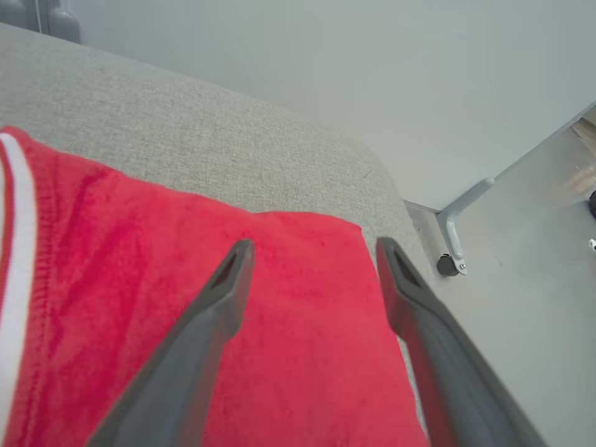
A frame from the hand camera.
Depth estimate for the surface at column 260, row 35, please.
20.3 in
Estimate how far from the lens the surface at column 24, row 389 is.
3.8 in
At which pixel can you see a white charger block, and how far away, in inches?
I don't see a white charger block.
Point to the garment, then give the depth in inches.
column 154, row 280, 5.2 in
